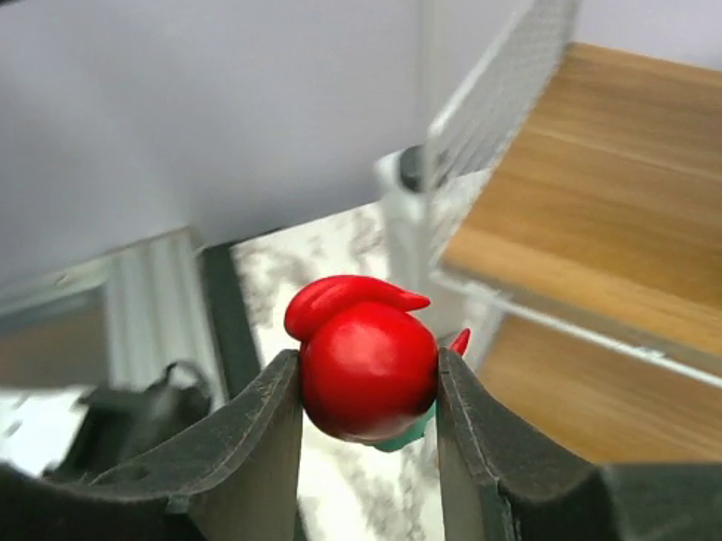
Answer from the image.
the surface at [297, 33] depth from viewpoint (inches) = 19.6
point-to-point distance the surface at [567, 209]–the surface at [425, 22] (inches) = 12.9
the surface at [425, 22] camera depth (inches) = 20.6
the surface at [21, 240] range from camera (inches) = 22.2
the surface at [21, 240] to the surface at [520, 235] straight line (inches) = 19.6
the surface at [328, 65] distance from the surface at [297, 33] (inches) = 1.7
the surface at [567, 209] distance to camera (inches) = 10.3
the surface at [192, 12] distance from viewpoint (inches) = 18.1
